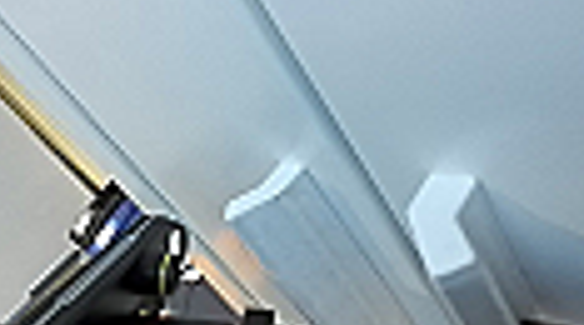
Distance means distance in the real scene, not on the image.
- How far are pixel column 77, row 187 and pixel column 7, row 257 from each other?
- 37 centimeters.
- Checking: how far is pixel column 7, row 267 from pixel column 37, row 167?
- 42 centimeters.
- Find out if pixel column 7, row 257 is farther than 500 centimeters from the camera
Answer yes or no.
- No.
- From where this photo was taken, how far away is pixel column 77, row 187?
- 201 centimeters.
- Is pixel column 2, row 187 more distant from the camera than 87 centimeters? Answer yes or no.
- Yes.
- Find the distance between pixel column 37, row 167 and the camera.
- 192 centimeters.
